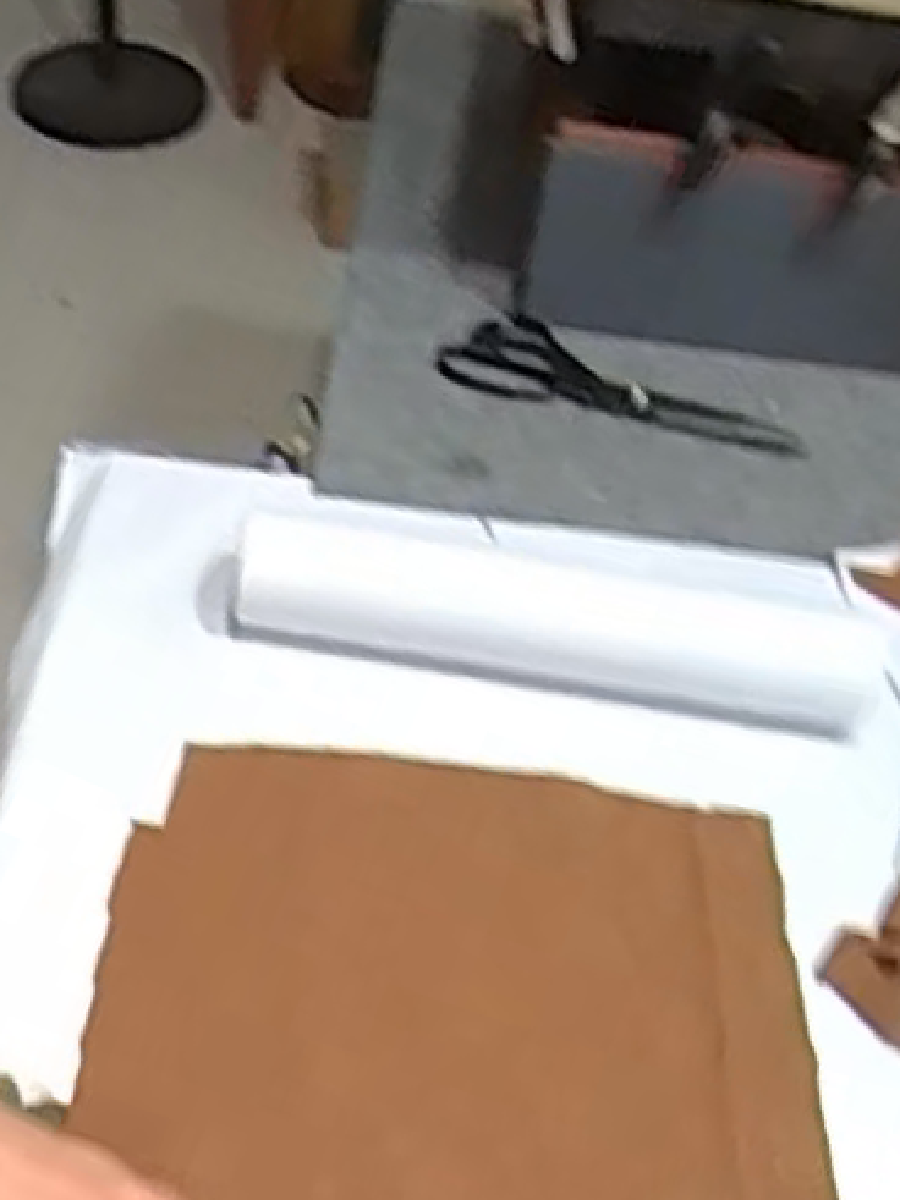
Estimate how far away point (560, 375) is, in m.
1.004
